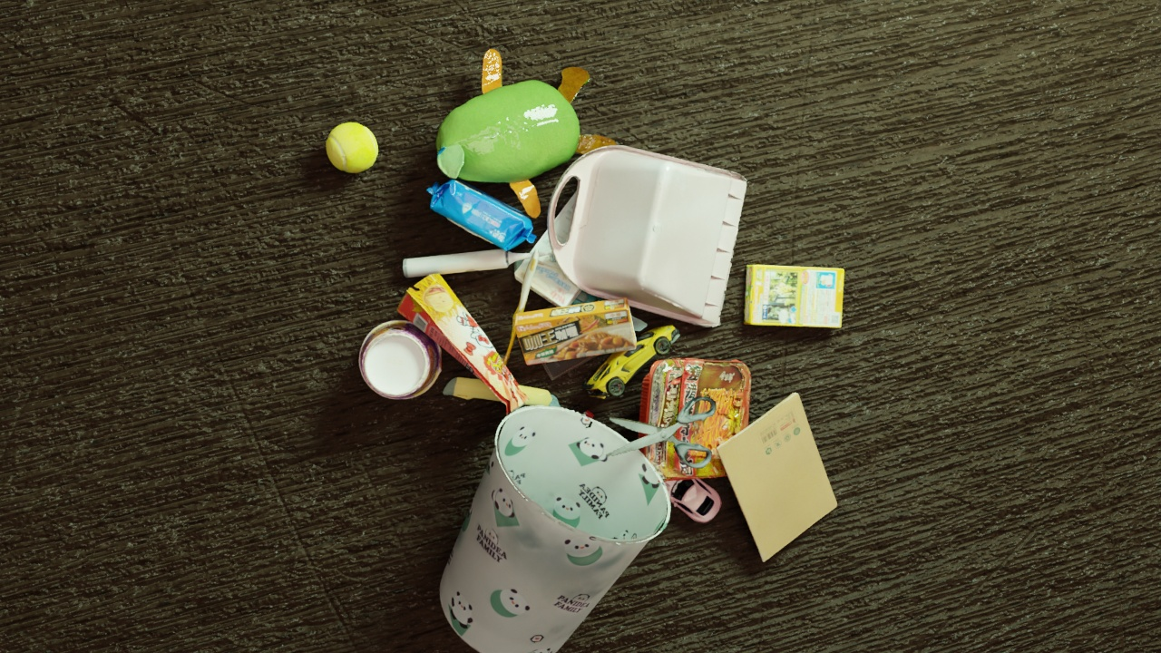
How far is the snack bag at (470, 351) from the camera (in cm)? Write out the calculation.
Edge pixels: (414, 284), (511, 411)
Actual size ~ 20.9 cm
Size in pixels = sqrt((511 - 414)**2 + (411 - 284)**2) = 160 px
Focal length ~ 830 px
Distance from the camera = focal length * actual size / size in pixels = 830 * 20.9 / 160 = 108.4 cm
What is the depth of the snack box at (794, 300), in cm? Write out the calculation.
Edge pixels: (744, 294), (843, 299)
Actual size ~ 14.3 cm
Size in pixels = sqrt((843 - 744)**2 + (299 - 294)**2) = 99 px
Distance from the camera = focal length * actual size / size in pixels = 830 * 14.3 / 99 = 119.9 cm
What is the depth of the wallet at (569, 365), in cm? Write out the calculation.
Edge pixels: (591, 296), (550, 380)
Actual size ~ 13.1 cm
Size in pixels = sqrt((591 - 550)**2 + (380 - 296)**2) = 93 px
Distance from the camera = focal length * actual size / size in pixels = 830 * 13.1 / 93 = 116.9 cm
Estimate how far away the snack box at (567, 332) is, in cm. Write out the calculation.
Edge pixels: (516, 339), (632, 323)
Actual size ~ 15.7 cm
Size in pixels = sqrt((632 - 516)**2 + (339 - 323)**2) = 117 px
Distance from the camera = focal length * actual size / size in pixels = 830 * 15.7 / 117 = 111.4 cm
